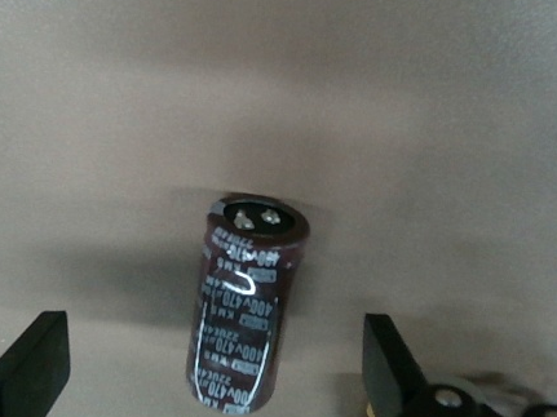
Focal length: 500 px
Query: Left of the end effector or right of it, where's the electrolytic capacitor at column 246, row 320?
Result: right
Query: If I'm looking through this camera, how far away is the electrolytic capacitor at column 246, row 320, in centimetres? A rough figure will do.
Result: 14 centimetres
